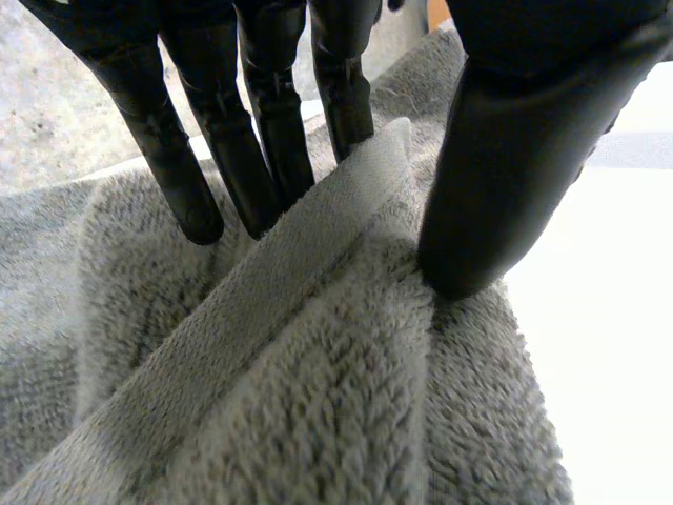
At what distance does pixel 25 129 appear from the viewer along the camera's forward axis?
0.522 m

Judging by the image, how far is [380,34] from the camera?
3.376 feet

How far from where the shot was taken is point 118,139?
1.985 ft

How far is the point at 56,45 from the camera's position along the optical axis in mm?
532

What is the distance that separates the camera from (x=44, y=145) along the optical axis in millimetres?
539

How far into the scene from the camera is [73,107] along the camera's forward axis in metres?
0.556

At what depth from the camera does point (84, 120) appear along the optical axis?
1.863ft

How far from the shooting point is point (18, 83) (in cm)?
51.0

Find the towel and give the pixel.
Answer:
(317, 400)
